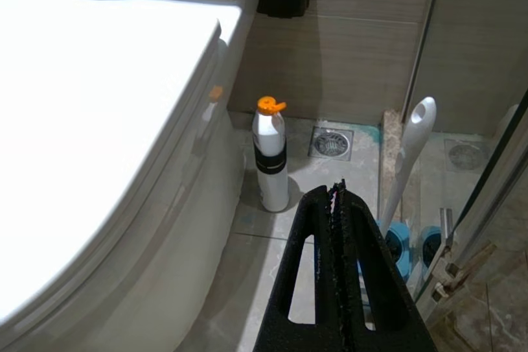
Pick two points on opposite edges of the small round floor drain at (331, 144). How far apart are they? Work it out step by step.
Real size ≈ 8.2 cm
Opposite edges: (313, 144), (348, 144)
Apparent size = 348 - 313 = 35 px
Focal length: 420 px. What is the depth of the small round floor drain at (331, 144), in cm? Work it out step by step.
Distance = focal length × real size / apparent size = 420 × 8.2 / 35 = 98.4 cm
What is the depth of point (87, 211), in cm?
35.4
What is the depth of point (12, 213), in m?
0.36
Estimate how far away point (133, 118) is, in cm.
41.4
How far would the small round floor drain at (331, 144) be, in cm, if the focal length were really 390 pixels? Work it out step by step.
Distance = focal length × real size / apparent size = 390 × 8.2 / 35 = 91.4 cm
